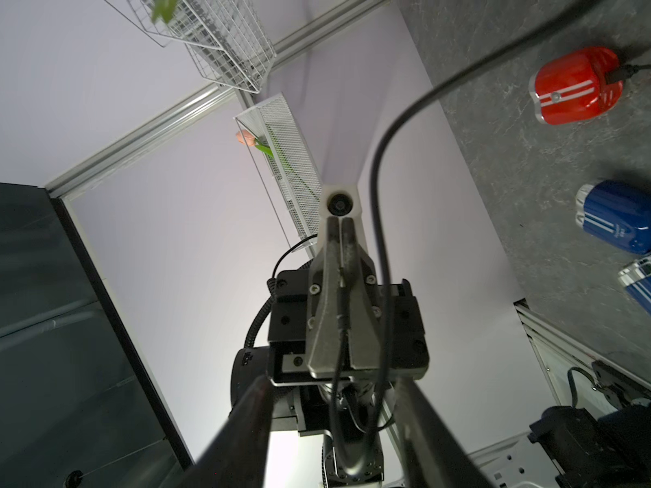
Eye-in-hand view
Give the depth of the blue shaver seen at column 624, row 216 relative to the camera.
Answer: Approximately 24.3 centimetres
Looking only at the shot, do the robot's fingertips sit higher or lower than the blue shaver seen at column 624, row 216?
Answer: Lower
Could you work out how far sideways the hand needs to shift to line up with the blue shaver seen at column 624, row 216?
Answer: 25.9 centimetres to the right
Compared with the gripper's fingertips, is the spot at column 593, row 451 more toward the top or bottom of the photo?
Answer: Bottom
